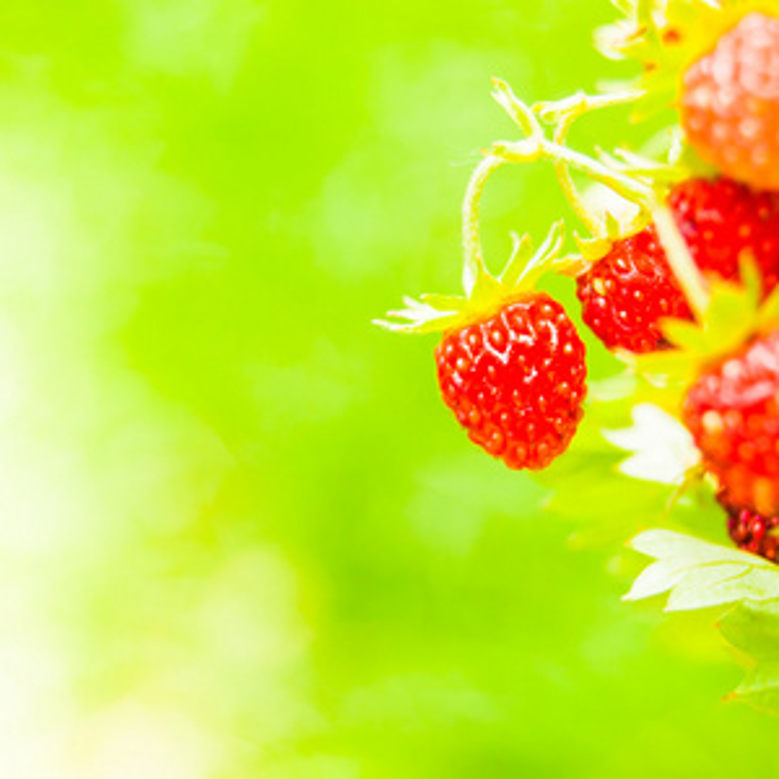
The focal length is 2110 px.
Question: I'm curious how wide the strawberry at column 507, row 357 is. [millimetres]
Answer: Best guess: 12 millimetres.

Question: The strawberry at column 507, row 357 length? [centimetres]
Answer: It's 2.0 centimetres long.

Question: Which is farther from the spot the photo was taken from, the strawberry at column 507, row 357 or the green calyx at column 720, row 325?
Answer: The strawberry lies farther out.

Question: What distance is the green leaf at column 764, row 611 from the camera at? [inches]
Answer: The green leaf at column 764, row 611 sits about 7.3 inches away.

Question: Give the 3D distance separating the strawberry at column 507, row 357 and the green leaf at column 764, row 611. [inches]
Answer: roughly 1.4 inches

